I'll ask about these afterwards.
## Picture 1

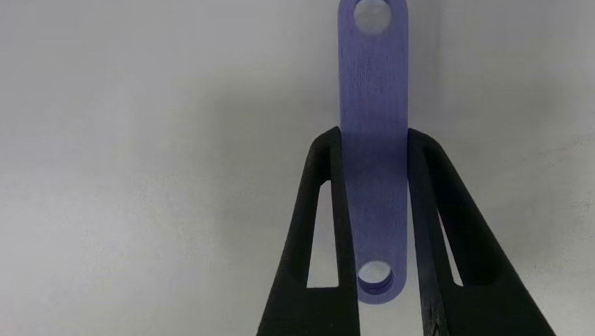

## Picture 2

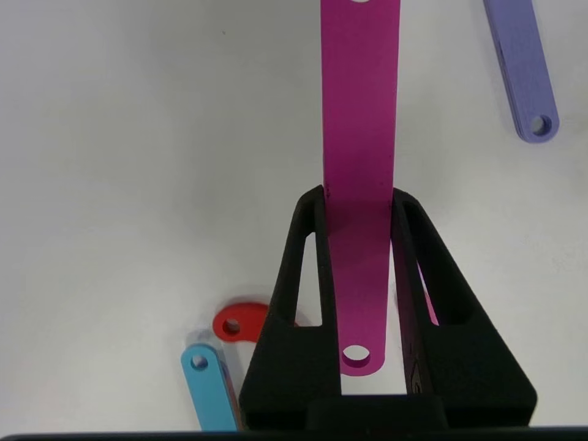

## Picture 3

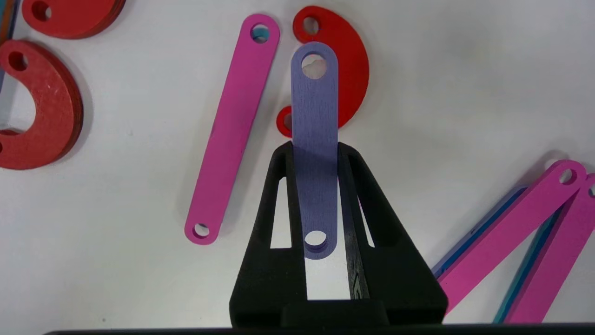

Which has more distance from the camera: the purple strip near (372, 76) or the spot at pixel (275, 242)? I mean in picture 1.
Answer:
the spot at pixel (275, 242)
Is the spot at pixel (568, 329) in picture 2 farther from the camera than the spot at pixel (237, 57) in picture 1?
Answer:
yes
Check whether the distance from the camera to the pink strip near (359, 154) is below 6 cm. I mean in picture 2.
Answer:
no
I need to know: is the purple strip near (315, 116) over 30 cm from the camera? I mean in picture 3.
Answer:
no
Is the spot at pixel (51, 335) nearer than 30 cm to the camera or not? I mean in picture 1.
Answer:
yes
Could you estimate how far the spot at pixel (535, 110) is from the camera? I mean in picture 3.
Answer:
~16.9 cm
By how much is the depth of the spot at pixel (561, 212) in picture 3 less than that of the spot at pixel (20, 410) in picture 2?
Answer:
7.7 cm
